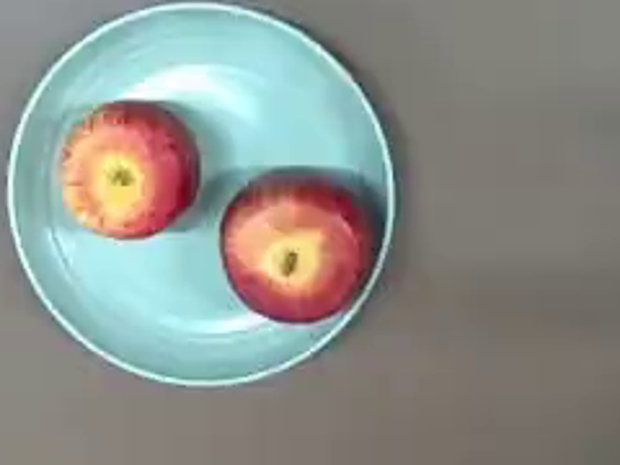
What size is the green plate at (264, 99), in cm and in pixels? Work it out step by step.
True size ≈ 20.1 cm
Edge pixels: (9, 195), (393, 195)
Size in pixels = 393 - 9 = 384 px
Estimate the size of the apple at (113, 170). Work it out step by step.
True size ≈ 6.5 cm
Edge pixels: (60, 170), (197, 170)
Size in pixels = 197 - 60 = 137 px
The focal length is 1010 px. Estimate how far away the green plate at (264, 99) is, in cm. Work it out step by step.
Distance from the camera = focal length * true size / size in pixels = 1010 * 20.1 / 384 = 52.9 cm
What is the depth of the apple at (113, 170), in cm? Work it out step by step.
Distance from the camera = focal length * true size / size in pixels = 1010 * 6.5 / 137 = 47.9 cm
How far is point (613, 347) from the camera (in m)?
0.55
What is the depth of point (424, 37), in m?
0.52
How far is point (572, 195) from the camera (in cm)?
53.4
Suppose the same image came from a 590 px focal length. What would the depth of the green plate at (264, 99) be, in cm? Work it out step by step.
Distance from the camera = focal length * true size / size in pixels = 590 * 20.1 / 384 = 30.9 cm
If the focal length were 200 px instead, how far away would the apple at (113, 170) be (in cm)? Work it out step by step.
Distance from the camera = focal length * true size / size in pixels = 200 * 6.5 / 137 = 9.5 cm
